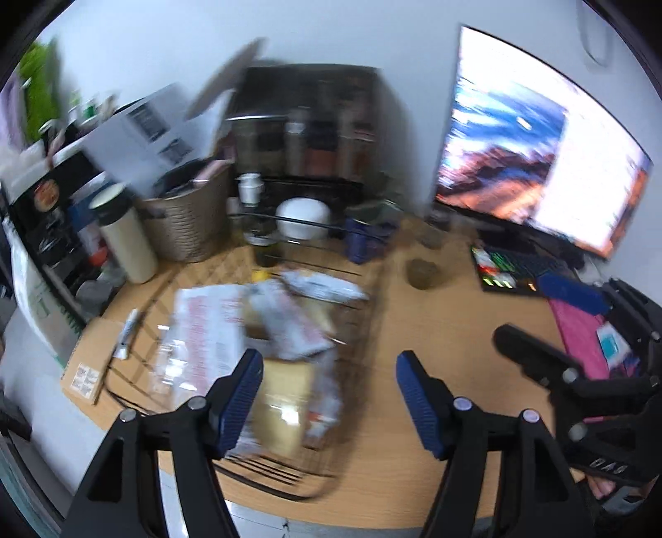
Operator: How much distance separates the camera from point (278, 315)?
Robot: Approximately 10.7 inches.
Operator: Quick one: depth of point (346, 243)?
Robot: Approximately 18.6 inches.
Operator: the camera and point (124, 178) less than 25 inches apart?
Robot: Yes.
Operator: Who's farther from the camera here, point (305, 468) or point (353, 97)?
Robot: Point (353, 97).
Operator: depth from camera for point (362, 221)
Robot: Approximately 15.4 inches.
